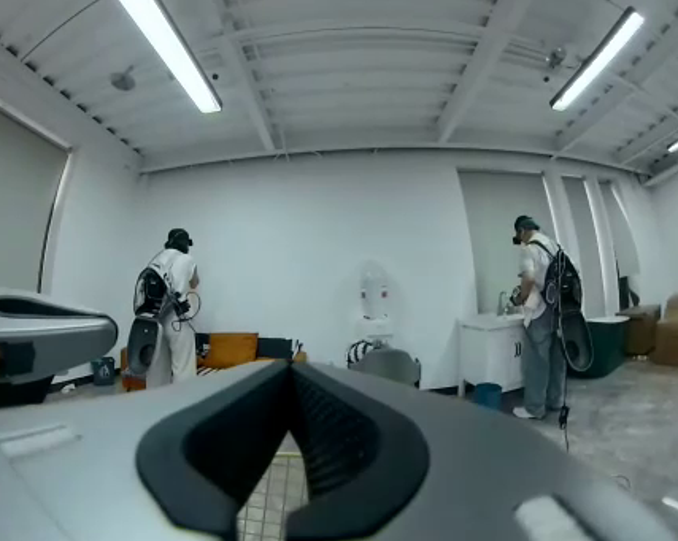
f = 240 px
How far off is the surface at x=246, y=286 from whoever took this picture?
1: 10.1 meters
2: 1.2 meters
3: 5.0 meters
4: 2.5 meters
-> 4
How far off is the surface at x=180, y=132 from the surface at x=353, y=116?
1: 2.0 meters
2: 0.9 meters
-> 1
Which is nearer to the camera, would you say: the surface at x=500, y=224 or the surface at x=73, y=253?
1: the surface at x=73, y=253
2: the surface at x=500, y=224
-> 1
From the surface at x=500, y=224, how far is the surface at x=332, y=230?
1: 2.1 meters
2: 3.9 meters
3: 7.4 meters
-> 1
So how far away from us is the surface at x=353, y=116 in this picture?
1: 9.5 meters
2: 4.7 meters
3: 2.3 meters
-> 3
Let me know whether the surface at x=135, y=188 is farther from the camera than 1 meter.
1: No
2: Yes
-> 2
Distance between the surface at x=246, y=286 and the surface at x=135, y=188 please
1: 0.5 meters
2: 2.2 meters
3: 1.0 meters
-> 2
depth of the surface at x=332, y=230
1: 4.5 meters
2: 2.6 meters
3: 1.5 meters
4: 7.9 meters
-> 2
